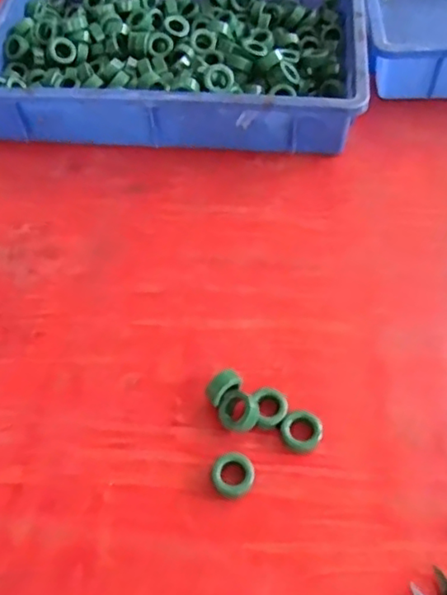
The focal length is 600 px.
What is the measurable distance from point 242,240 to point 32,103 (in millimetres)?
264

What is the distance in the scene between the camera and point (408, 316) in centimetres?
52.4

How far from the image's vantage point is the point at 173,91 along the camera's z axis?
603 millimetres

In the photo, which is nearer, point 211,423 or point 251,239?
point 211,423

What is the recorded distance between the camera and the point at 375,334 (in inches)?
20.26

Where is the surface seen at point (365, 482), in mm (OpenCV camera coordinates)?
(103, 134, 442)

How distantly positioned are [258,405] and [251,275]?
0.141 metres

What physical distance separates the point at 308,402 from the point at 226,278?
14.4 centimetres

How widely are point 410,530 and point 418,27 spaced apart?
657 mm

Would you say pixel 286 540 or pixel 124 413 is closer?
pixel 286 540

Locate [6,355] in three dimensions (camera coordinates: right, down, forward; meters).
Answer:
(-0.189, 0.050, 0.517)

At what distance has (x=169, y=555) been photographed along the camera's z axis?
1.361ft

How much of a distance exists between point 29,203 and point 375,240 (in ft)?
1.169

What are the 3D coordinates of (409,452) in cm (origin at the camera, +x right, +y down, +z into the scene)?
(13.9, 11.5, 45.5)

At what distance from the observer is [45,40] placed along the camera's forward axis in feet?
2.269

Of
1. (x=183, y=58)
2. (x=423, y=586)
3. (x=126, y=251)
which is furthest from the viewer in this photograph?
(x=183, y=58)

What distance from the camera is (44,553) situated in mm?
418

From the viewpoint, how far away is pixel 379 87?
0.688 meters

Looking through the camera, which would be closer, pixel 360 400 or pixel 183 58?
pixel 360 400

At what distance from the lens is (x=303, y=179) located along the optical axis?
0.632m

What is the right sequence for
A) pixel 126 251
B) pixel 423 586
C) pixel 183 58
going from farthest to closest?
pixel 183 58, pixel 126 251, pixel 423 586

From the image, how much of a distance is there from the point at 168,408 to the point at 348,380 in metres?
0.147

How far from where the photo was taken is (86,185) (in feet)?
2.107
